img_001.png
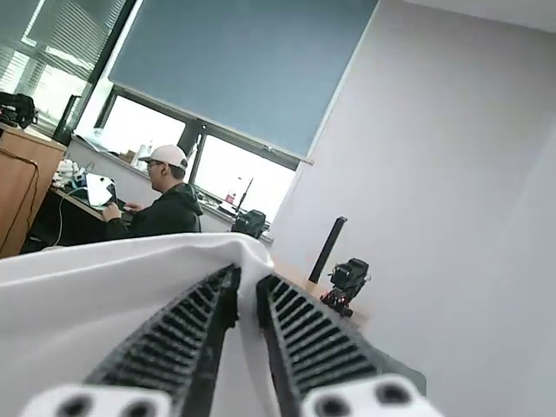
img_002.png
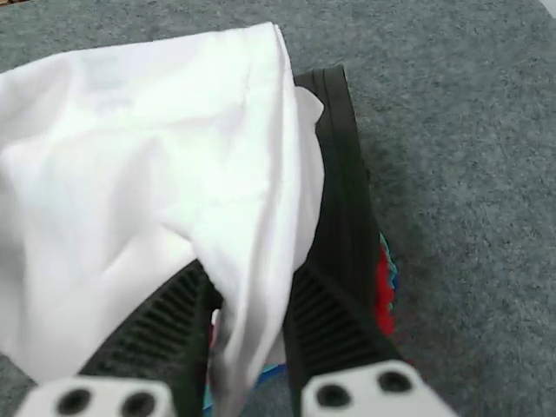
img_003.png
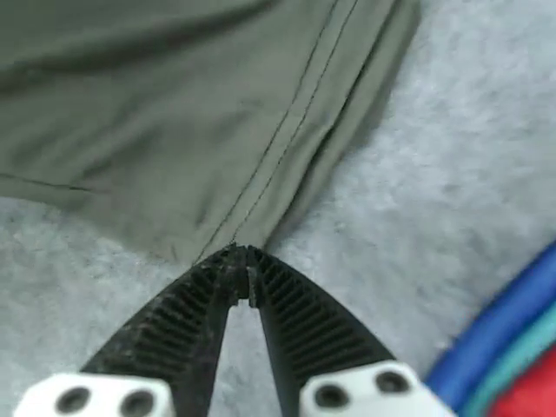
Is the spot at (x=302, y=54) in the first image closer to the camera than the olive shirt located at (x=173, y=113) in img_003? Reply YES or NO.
NO
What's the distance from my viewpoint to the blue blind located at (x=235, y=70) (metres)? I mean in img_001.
2.34
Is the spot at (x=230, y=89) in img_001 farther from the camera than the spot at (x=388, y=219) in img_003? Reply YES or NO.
YES
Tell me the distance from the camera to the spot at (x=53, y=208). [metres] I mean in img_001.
2.08
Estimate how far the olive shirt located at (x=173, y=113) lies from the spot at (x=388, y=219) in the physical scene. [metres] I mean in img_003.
0.11
